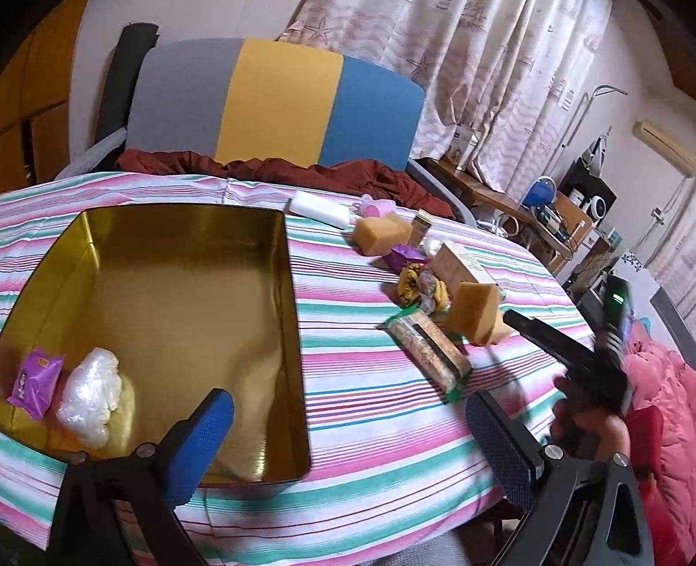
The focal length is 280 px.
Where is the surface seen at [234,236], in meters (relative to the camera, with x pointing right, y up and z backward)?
(-0.137, 0.058, -0.316)

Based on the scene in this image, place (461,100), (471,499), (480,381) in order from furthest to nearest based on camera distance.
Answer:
(461,100), (480,381), (471,499)

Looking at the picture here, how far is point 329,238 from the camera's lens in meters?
0.408

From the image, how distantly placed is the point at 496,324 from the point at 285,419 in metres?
0.276

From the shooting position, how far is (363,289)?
343mm

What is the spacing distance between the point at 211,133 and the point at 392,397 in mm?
982

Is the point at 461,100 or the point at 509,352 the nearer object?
the point at 509,352

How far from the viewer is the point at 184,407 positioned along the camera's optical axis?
0.564 ft

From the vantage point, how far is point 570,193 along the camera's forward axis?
1771mm

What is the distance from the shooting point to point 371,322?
0.303 meters

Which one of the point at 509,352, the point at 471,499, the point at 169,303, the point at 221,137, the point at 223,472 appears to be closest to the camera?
the point at 223,472

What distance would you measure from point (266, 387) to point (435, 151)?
1.364m

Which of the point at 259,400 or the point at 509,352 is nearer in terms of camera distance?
the point at 259,400

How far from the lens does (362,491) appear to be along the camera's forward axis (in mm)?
164

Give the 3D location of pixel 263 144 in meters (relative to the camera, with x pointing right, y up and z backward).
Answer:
(-0.296, 0.499, -0.873)

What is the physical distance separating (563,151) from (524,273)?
186.6 cm

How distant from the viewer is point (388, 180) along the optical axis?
2.478ft

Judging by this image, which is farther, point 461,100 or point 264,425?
point 461,100

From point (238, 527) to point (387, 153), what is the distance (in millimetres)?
1177

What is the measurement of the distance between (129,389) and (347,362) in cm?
19.8

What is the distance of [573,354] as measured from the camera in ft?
0.559

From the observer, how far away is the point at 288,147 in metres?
0.910

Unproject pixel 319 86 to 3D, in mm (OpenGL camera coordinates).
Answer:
(-102, 707, -817)
